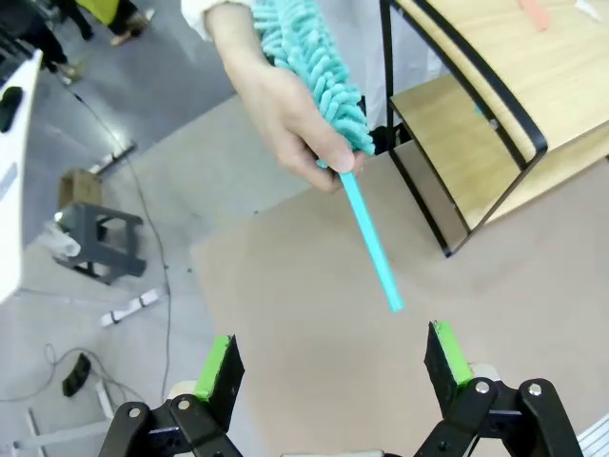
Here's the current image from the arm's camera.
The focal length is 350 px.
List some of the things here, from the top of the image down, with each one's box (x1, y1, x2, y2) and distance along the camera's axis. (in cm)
wooden shelf: [397, 0, 609, 158], 19.2 cm
wooden shelf: [392, 75, 609, 228], 37.4 cm
brown cardboard box: [58, 169, 102, 210], 170.9 cm
gray plastic stool: [53, 203, 147, 285], 135.2 cm
white power strip: [100, 287, 167, 328], 159.1 cm

